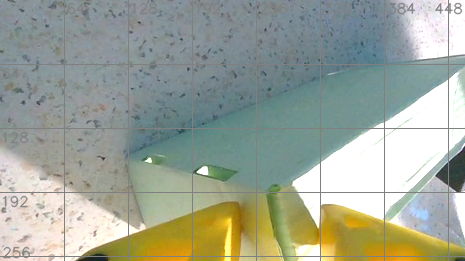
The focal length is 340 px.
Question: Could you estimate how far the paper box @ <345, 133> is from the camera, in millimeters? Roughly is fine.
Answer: 115mm

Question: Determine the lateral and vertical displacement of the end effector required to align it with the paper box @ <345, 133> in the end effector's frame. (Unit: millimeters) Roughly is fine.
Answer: Right: 22mm; up: 9mm

